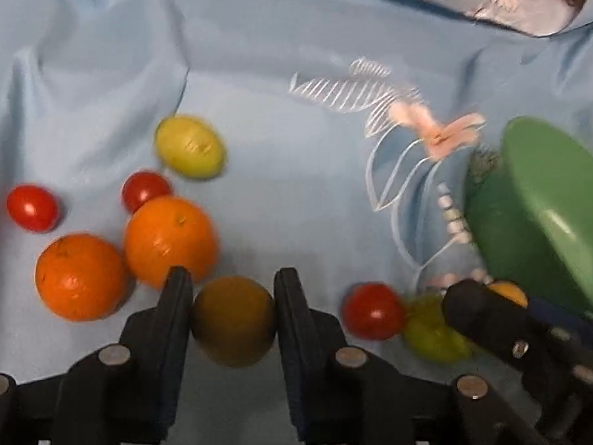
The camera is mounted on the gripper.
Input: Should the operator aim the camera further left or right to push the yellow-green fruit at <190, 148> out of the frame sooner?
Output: right
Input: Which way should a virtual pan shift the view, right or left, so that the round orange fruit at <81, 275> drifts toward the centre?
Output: left
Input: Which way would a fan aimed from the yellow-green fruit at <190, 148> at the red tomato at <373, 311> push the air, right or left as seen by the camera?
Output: right
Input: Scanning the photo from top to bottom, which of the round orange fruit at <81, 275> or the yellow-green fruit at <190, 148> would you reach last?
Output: the round orange fruit
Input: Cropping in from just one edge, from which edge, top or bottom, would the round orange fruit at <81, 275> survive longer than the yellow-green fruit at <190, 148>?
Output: top
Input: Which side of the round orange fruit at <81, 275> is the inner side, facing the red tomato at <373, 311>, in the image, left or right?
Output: right
